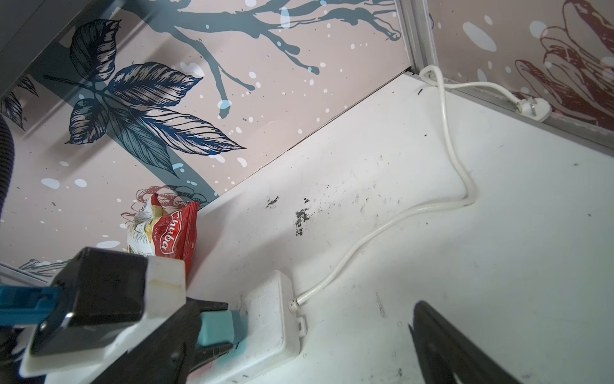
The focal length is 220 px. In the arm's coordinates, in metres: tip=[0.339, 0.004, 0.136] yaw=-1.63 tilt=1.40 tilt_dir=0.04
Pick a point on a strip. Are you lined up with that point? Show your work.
Strip: pixel (269, 319)
Going straight down, the gripper lands at: (388, 379)
Gap right in the image ≈ -0.095 m
Gap up in the image ≈ 0.049 m
Image right, in the arm's axes = (cos(yaw), sin(yaw)) = (cos(-1.63), sin(-1.63)) = (-0.059, -0.998)
Image up, in the arm's axes = (-sin(yaw), cos(yaw)) = (0.998, -0.059)
Move = gap right * image right + gap up * image up = -0.095 * (-0.059, -0.998) + 0.049 * (0.998, -0.059) = (0.055, 0.092) m
New position = tip + move = (0.339, 0.004) + (0.055, 0.092) = (0.394, 0.096) m
Length of the move = sqrt(0.055^2 + 0.092^2) = 0.107 m
Lined up (within 0.02 m)? 0.107 >= 0.02, so no
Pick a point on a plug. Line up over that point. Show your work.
Plug: pixel (219, 327)
Going straight down, the gripper lands at: (388, 379)
Gap right in the image ≈ -0.118 m
Gap up in the image ≈ 0.035 m
Image right, in the arm's axes = (cos(yaw), sin(yaw)) = (cos(-1.63), sin(-1.63)) = (-0.059, -0.998)
Image up, in the arm's axes = (-sin(yaw), cos(yaw)) = (0.998, -0.059)
Move = gap right * image right + gap up * image up = -0.118 * (-0.059, -0.998) + 0.035 * (0.998, -0.059) = (0.042, 0.116) m
New position = tip + move = (0.339, 0.004) + (0.042, 0.116) = (0.381, 0.120) m
Length of the move = sqrt(0.042^2 + 0.116^2) = 0.123 m
Already lined up (within 0.02 m)? 0.123 >= 0.02, so no
